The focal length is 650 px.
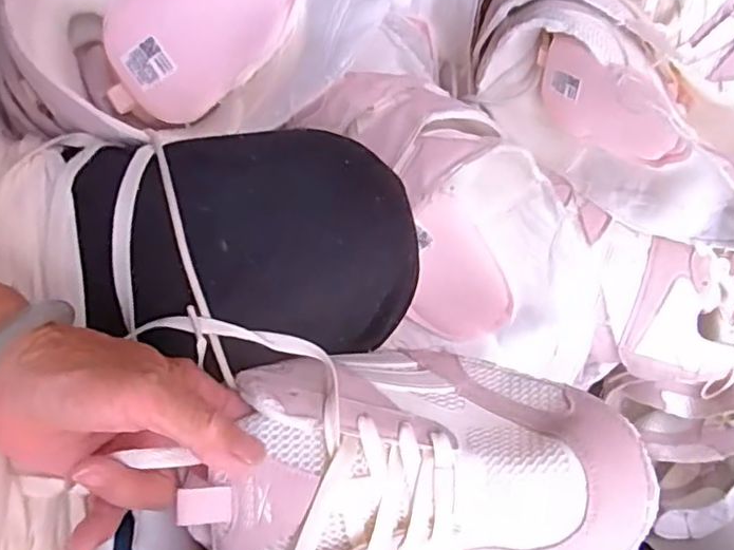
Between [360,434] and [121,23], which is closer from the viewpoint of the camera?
[360,434]

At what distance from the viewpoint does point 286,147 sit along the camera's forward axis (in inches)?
13.02

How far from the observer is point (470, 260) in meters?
0.484

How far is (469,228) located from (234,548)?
274 millimetres

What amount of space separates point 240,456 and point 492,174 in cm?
29.1

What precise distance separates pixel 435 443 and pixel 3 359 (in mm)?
182

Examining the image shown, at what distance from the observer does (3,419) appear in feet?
0.910

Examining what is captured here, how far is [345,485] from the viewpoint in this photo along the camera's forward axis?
28.7cm

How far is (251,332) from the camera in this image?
0.318 m

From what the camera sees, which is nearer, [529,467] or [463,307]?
[529,467]

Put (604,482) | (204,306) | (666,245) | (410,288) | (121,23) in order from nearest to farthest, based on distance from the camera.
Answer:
(604,482) → (204,306) → (410,288) → (121,23) → (666,245)

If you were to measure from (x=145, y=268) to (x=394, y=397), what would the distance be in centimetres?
13.6

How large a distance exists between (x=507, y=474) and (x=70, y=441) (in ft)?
0.631

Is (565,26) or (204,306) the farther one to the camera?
(565,26)

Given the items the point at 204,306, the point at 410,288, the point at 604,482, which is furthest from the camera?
the point at 410,288

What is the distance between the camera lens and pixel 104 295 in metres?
0.320

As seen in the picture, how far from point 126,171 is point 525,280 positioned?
29.4cm

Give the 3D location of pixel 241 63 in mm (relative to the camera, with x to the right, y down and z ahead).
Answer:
(-75, -127, 398)

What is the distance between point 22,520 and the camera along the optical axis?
0.294 metres

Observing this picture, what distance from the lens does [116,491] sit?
28.4cm

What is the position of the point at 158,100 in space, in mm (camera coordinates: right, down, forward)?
(-126, -106, 404)

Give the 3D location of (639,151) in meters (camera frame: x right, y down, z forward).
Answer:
(0.205, -0.093, 0.479)

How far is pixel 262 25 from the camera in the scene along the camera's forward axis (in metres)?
0.394
